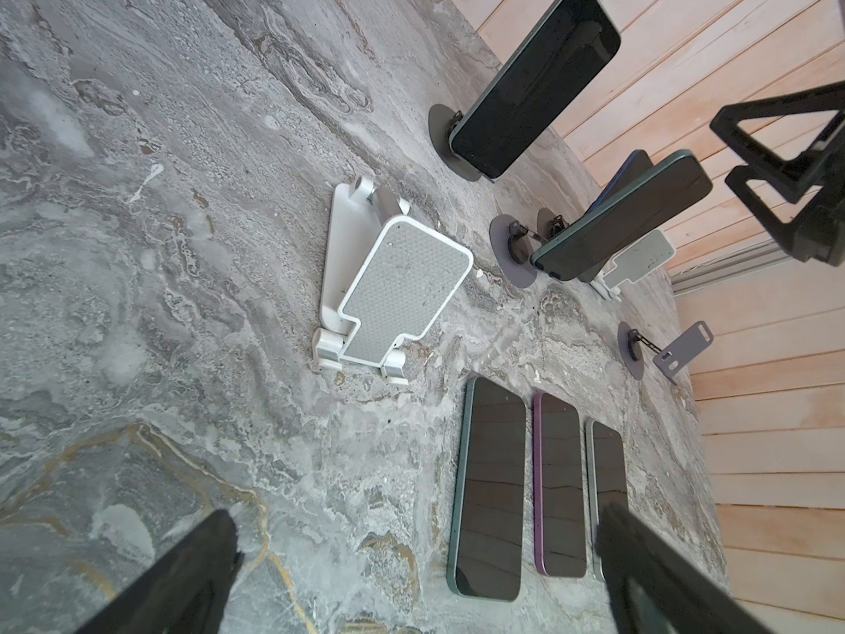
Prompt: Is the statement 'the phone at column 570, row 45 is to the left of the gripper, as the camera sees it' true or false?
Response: false

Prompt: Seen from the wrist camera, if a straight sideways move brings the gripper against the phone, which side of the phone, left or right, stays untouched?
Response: right

